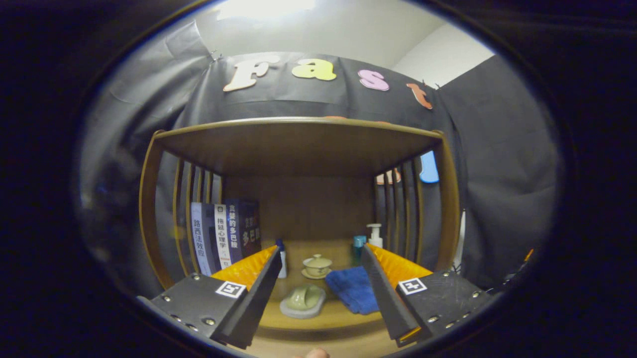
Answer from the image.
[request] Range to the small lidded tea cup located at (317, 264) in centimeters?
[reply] 38.5 centimeters
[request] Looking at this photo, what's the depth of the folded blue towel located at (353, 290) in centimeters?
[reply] 24.2 centimeters
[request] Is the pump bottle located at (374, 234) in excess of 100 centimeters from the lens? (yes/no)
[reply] no
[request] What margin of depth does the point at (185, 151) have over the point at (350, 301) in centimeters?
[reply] 3.9 centimeters
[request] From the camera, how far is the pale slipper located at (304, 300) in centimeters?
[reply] 22.1 centimeters
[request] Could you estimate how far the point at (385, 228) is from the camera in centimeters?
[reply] 45.4 centimeters
